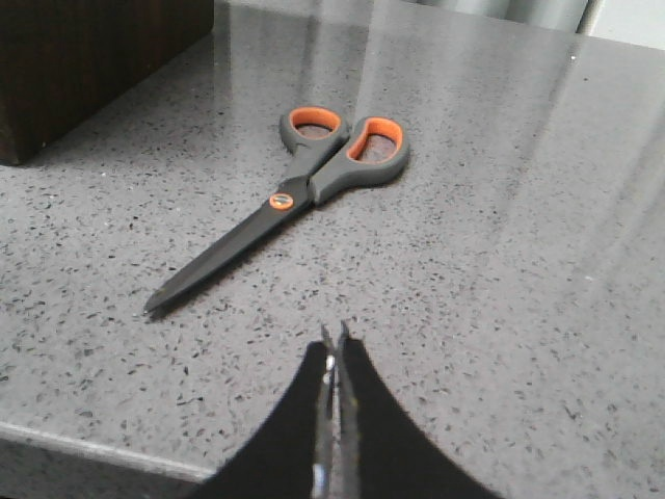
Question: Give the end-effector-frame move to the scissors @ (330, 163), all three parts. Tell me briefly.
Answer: Roughly 0.1 centimetres left, 1.8 centimetres up and 14.7 centimetres forward.

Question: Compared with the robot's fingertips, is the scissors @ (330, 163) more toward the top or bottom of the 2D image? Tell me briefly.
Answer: The scissors @ (330, 163) is closer to the top edge than the robot's fingertips.

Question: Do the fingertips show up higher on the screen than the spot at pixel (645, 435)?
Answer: Yes.

